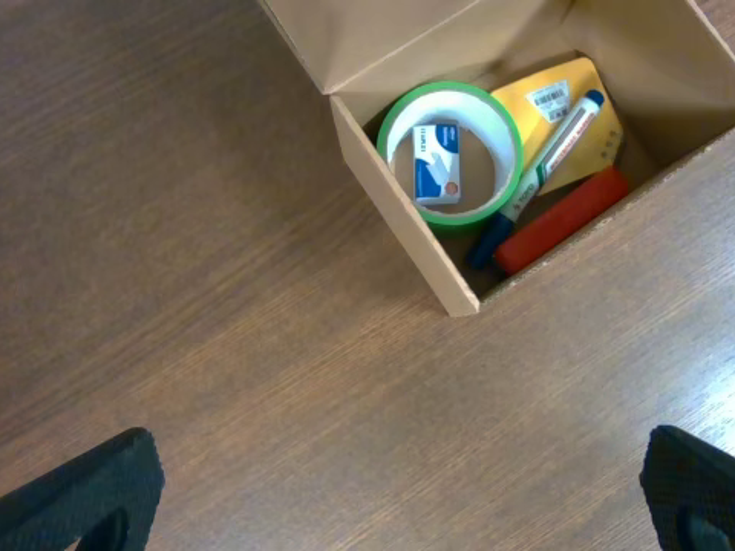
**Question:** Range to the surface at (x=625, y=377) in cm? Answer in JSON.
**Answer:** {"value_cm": 32.7}

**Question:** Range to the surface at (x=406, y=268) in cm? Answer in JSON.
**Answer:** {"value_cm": 34.3}

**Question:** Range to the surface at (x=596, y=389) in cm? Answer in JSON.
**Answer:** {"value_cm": 32.7}

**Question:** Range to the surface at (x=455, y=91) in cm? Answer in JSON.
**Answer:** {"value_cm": 30.0}

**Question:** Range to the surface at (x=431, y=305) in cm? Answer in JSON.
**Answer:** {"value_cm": 33.9}

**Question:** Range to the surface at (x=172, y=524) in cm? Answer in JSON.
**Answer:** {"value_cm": 33.4}

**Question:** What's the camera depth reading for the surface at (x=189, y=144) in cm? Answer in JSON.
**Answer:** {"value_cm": 36.0}

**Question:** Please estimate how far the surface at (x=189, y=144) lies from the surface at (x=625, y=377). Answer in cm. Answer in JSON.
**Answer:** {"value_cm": 34.5}

